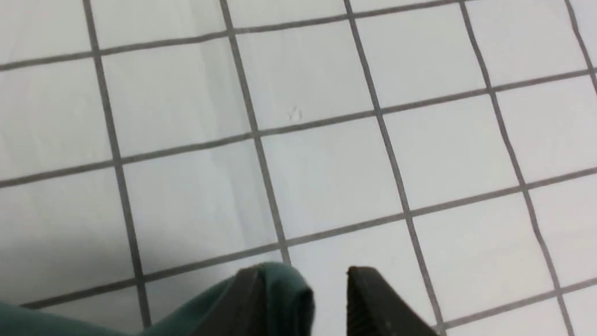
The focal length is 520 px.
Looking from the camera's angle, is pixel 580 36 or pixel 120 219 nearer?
pixel 120 219

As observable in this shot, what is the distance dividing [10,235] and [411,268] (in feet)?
0.422

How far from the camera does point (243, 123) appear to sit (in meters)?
0.177

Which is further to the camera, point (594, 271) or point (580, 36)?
point (580, 36)

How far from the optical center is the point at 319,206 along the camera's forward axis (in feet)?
0.576

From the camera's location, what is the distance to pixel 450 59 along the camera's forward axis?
198 mm

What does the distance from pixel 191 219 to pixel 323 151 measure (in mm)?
51

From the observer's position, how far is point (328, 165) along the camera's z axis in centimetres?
17.9

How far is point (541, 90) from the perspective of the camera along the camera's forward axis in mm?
203

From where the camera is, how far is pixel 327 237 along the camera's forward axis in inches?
6.85

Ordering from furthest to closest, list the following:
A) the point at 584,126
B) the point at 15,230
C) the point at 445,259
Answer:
the point at 584,126, the point at 445,259, the point at 15,230

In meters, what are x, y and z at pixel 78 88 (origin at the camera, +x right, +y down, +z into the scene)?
(-0.071, -0.026, 0.169)

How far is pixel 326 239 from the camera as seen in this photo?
0.571ft

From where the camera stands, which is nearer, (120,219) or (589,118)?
(120,219)

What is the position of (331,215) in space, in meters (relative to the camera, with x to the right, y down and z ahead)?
(0.011, 0.016, 0.176)

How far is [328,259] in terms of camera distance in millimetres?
174

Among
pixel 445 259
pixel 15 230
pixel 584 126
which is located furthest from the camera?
pixel 584 126

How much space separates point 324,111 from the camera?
18.3 centimetres

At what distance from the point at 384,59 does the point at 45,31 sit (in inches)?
4.61

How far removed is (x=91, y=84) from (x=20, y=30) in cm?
2.9

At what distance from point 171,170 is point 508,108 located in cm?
12.6

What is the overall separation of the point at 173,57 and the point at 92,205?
0.056 metres

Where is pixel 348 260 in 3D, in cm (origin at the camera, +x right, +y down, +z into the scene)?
(1.7, 3.1, 17.5)
